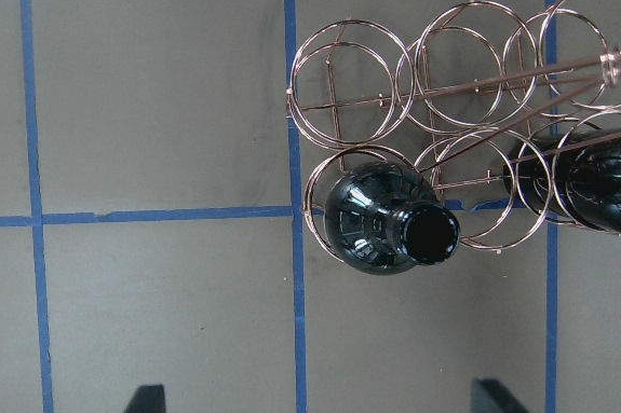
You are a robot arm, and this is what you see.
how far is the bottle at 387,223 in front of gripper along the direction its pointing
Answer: That'd be 9 cm.
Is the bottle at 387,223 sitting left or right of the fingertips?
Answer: Right for the bottle at 387,223.
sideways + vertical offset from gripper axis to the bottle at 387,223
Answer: You'd move 4 cm right and 4 cm up.
